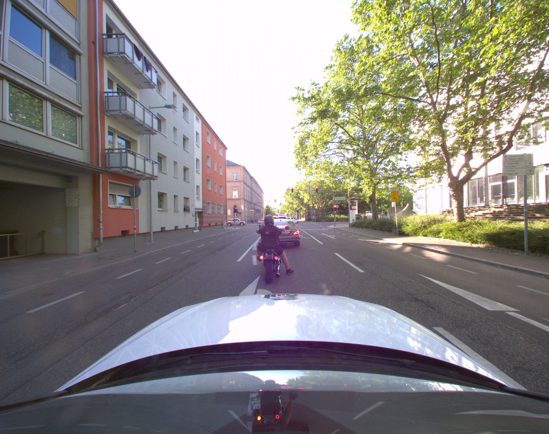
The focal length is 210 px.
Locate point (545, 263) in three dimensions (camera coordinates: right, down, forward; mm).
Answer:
(7815, 1380, 6013)

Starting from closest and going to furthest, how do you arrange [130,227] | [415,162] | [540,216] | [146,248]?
[146,248], [130,227], [540,216], [415,162]

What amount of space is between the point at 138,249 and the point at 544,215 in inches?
921

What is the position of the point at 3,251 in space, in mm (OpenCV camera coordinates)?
(-11327, 1470, 8473)

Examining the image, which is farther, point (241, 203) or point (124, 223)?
point (241, 203)

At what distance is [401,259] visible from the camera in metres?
7.27

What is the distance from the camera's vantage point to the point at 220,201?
2873 centimetres

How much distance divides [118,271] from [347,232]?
18.5 metres

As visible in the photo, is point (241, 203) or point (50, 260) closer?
point (50, 260)

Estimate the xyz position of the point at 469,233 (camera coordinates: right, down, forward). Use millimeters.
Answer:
(8974, 832, 9630)

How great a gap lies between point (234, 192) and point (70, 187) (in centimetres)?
4070

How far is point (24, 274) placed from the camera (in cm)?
599

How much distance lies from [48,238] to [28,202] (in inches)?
72.0

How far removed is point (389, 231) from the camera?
1701 centimetres

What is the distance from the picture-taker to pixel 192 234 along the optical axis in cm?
1919

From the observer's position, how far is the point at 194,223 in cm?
2001

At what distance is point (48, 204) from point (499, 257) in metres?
17.9

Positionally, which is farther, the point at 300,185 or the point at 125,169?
the point at 300,185

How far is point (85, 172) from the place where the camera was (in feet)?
29.5

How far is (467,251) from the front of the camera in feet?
27.2

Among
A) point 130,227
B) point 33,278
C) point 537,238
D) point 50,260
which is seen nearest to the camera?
point 33,278

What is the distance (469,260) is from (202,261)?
9488 millimetres

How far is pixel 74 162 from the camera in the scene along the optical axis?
25.2ft
